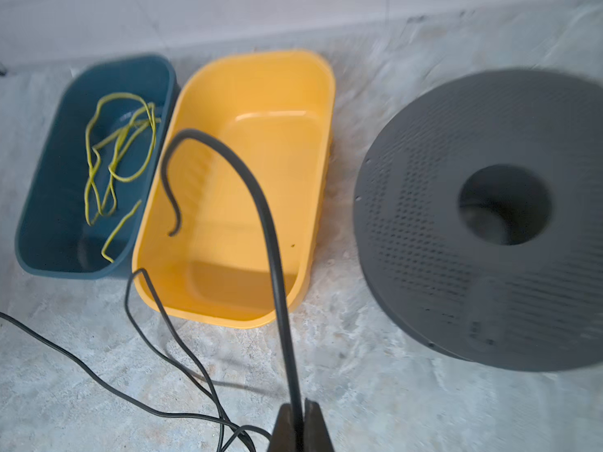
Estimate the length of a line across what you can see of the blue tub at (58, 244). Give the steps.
Real span ≈ 24.6 cm
Edge pixels: (66, 277), (123, 59)
Span in the image = √((123 − 66)² + (277 − 59)²) = 225 px
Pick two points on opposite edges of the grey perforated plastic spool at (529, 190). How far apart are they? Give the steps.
Real span ≈ 19.4 cm
Edge pixels: (521, 369), (536, 70)
Span in the image = √((536 − 521)² + (369 − 70)²) = 299 px
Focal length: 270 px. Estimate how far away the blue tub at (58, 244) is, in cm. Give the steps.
Distance from the camera = focal length × real span ÷ span in the image = 270 × 24.6 ÷ 225 = 29.5 cm
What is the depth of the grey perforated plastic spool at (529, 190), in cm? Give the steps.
Distance from the camera = focal length × real span ÷ span in the image = 270 × 19.4 ÷ 299 = 17.5 cm
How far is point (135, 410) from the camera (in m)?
0.29
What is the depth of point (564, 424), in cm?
20.2
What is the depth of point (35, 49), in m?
0.49
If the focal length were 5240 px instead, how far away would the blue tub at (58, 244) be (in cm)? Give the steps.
Distance from the camera = focal length × real span ÷ span in the image = 5240 × 24.6 ÷ 225 = 572.9 cm
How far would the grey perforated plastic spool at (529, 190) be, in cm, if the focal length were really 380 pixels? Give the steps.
Distance from the camera = focal length × real span ÷ span in the image = 380 × 19.4 ÷ 299 = 24.7 cm
